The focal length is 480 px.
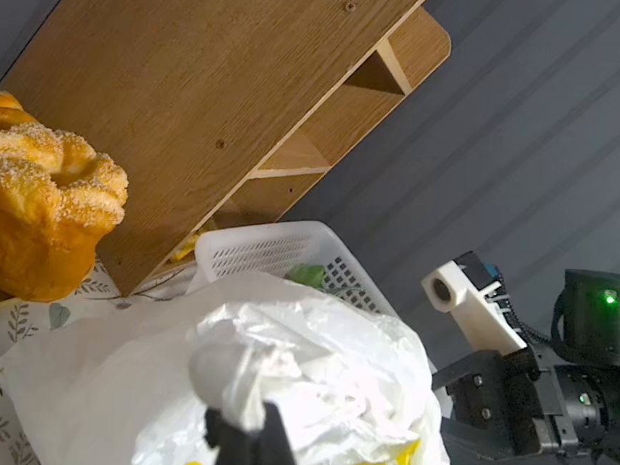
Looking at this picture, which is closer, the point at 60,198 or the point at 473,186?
the point at 60,198

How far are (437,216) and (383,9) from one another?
1.347ft

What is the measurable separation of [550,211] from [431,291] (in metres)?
0.327

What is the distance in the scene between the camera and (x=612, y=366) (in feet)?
1.342

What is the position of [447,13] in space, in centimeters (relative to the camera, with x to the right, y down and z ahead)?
(19.4, -29.5, 68.7)

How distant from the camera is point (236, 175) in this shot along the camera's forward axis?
41.4 cm

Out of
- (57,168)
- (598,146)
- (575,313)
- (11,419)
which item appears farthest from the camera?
(598,146)

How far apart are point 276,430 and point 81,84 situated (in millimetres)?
453

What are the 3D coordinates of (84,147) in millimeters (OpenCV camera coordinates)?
(-196, -68, 395)

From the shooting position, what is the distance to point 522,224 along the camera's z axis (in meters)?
0.705

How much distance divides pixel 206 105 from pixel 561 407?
0.339 metres

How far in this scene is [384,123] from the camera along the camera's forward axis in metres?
0.733

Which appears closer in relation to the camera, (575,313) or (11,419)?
(11,419)

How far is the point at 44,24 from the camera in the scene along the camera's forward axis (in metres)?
0.450

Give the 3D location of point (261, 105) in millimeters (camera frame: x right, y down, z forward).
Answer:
(-42, -101, 400)

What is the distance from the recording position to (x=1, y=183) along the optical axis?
0.307 m

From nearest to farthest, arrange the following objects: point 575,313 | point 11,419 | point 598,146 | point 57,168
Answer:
point 11,419, point 57,168, point 575,313, point 598,146

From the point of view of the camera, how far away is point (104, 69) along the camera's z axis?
1.433ft

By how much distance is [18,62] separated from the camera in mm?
464

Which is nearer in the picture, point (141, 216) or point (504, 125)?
point (141, 216)

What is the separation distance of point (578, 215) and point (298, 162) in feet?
1.248

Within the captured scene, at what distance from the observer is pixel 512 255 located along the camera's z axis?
715 millimetres

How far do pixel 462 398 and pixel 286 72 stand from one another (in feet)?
0.901
